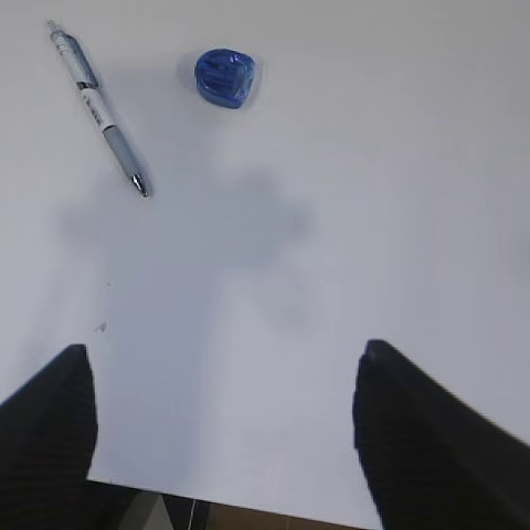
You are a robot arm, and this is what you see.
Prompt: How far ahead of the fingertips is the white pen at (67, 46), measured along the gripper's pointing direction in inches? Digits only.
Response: 12.6

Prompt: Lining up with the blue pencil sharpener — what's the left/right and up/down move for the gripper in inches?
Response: right: 0.3, up: 1.0

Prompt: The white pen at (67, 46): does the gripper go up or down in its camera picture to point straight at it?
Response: up

